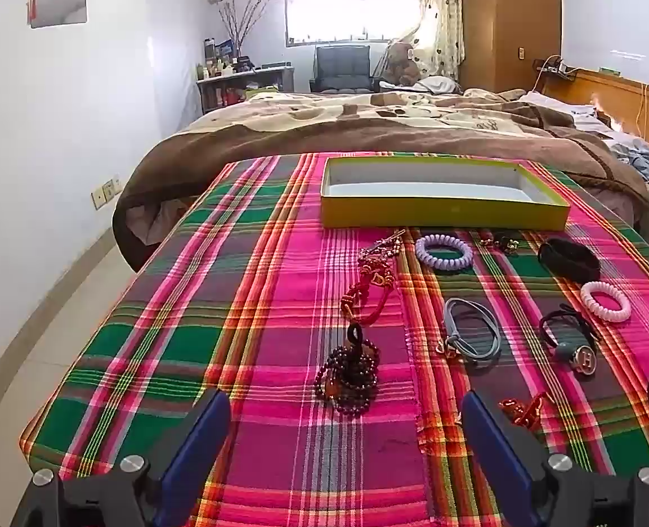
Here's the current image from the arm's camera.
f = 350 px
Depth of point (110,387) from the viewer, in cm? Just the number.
18.5

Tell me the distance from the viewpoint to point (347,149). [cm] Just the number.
88.4

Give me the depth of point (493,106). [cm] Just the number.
133.5

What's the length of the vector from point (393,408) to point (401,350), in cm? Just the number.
4.6

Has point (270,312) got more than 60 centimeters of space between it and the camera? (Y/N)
N

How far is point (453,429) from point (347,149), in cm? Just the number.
82.7

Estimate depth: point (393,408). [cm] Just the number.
17.0

